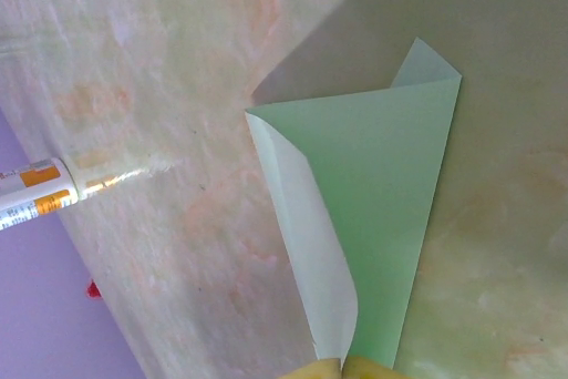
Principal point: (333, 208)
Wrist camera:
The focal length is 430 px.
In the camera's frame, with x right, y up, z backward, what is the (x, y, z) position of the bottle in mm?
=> -293, 13, -407
